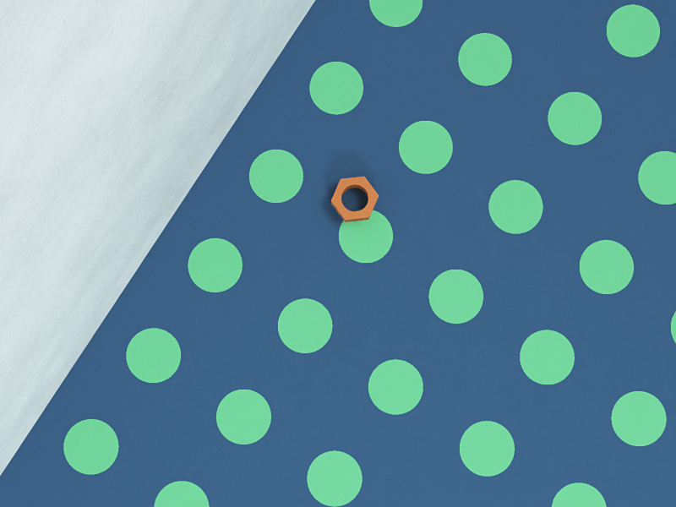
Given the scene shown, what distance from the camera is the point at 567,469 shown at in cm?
44.7

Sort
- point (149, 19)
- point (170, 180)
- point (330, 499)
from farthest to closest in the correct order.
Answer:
point (330, 499)
point (170, 180)
point (149, 19)

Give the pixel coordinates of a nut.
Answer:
(358,184)

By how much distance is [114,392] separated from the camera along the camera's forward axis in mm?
449

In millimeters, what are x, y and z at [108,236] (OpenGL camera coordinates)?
(-61, 5, -384)

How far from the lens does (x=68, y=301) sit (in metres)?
0.387

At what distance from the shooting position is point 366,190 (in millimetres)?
448

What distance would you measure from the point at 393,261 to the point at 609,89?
8.7 centimetres

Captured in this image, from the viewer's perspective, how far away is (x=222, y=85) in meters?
0.405

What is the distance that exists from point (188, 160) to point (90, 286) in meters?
0.049

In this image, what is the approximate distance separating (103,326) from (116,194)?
0.320 ft

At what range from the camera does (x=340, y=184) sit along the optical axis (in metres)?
0.449

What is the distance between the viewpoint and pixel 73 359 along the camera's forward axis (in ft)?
1.455

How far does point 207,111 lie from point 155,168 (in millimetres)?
29

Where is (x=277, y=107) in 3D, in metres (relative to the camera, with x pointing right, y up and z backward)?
(-0.019, 0.046, -0.458)

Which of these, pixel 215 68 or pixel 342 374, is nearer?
pixel 215 68

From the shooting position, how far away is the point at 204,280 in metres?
0.453

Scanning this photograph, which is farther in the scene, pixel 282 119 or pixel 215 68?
pixel 282 119
